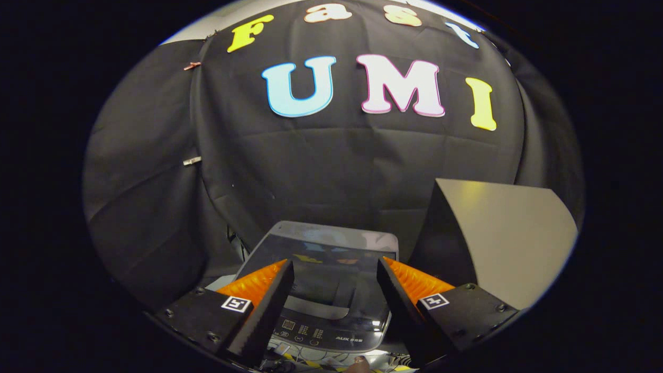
Q1. does the spot at pixel (x=358, y=225) sit further than 100 centimetres away from the lens
A1. No.

Q2. What's the distance from my viewpoint to the spot at pixel (x=446, y=90)? Report lengths in centimeters. No need to be exact. Say it as you would aloud.
A2. Forty-eight centimetres.

Q3. Give the depth of the spot at pixel (x=215, y=160) relative to the camera. Report lengths in centimeters. No need to be exact. Say it as you would aloud.
A3. Seventy-six centimetres.

Q4. Give the depth of the spot at pixel (x=388, y=124) relative to the camera. Report lengths in centimeters. No need to be exact. Say it as you would aloud.
A4. Fifty-nine centimetres.

